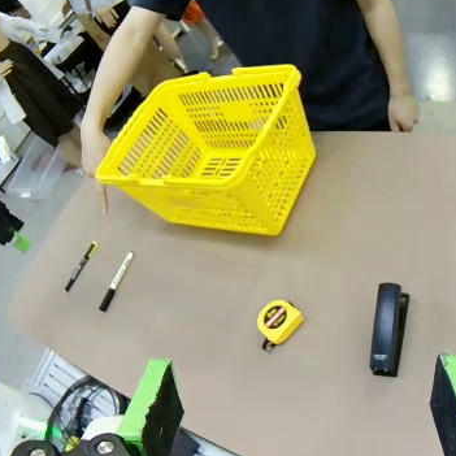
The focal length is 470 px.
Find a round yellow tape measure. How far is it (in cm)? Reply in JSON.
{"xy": [279, 318], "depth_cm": 67.7}
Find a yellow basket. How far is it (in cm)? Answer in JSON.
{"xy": [216, 153], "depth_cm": 100.0}
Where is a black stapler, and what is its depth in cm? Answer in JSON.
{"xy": [392, 303], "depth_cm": 58.7}
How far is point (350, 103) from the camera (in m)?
1.022
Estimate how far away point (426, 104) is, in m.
2.169
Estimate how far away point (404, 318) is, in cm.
60.7
